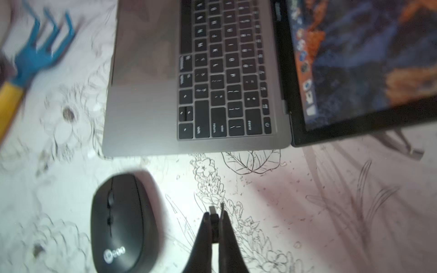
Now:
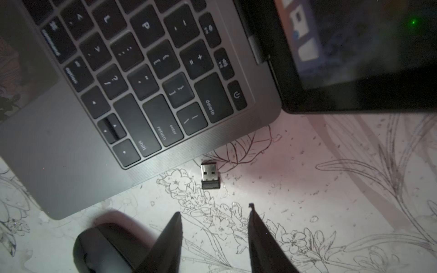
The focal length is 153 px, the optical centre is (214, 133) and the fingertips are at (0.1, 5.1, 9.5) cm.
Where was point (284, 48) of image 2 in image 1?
[300, 108]
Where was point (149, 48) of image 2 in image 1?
[229, 84]
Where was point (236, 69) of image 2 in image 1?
[271, 111]
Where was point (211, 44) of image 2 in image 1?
[262, 95]
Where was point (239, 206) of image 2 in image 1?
[241, 207]
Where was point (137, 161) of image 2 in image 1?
[189, 138]
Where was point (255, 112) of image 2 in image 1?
[274, 138]
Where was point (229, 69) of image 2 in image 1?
[267, 110]
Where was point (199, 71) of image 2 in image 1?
[250, 104]
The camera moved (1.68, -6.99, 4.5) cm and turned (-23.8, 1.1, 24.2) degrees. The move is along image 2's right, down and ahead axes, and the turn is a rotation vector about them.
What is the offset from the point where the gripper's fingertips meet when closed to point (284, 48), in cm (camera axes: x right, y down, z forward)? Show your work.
Match in image 1: (300, 108)
Lens distortion: small
With the camera's turn undone = (300, 108) rotated by (23.8, -1.1, -24.2) degrees = (279, -8)
Parallax in y = -8 − 48 = -56 px
Pixels from centre = -8 − 133 = -141 px
Depth = (focal length × move down − pixels from centre × move ahead) ÷ parallax = (153 × (-6.99) − (-141) × 4.5) ÷ (-56) = (-1069.47 − (-634.5)) ÷ (-56) = -434.97 ÷ (-56) = 7.8 cm
Right of the camera ≈ 3.6 cm
Down from the camera ≈ -4.1 cm
Offset = (right, down, depth) − fingertips = (3.6, -4.1, 7.8) − (0.1, 5.1, 9.5) = (3.5, -9.2, -1.7) cm
Would closing now pinch that exact spot? no
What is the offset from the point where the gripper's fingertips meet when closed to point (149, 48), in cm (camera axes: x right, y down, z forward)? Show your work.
Match in image 1: (229, 84)
Lens distortion: small
With the camera's turn undone = (229, 84) rotated by (23.8, -1.1, -24.2) degrees = (187, -2)
Parallax in y = -2 − 48 = -50 px
Pixels from centre = -2 − 133 = -135 px
Depth = (focal length × move down − pixels from centre × move ahead) ÷ parallax = (153 × (-6.99) − (-135) × 4.5) ÷ (-50) = (-1069.47 − (-607.5)) ÷ (-50) = -461.97 ÷ (-50) = 9.2 cm
Right of the camera ≈ -3.9 cm
Down from the camera ≈ -4.8 cm
Offset = (right, down, depth) − fingertips = (-3.9, -4.8, 9.2) − (0.1, 5.1, 9.5) = (-4.0, -9.9, -0.3) cm
Would closing now pinch that exact spot? no
